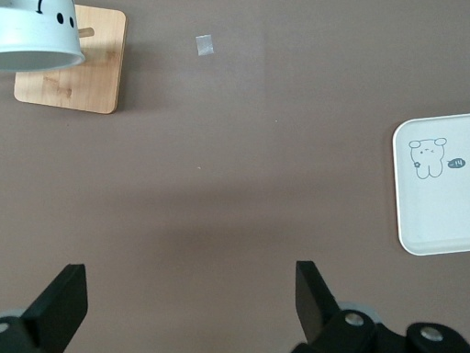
Of the right or left border of the picture, which does the cup sit nearer to?
Left

Suppose a fan blew on the cup from the side that faces the centre of the picture. Which way would it get pushed, right or left?
Left

